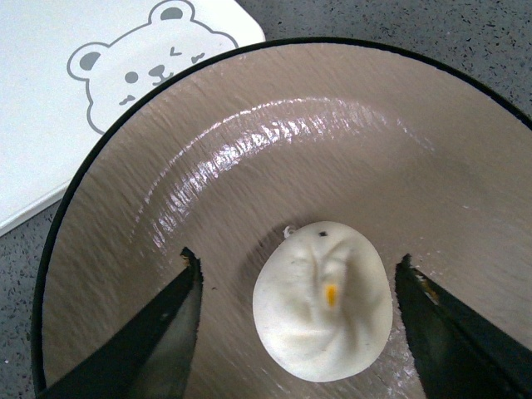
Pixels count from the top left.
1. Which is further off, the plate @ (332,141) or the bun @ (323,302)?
The plate.
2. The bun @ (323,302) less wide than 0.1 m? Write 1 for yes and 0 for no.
1
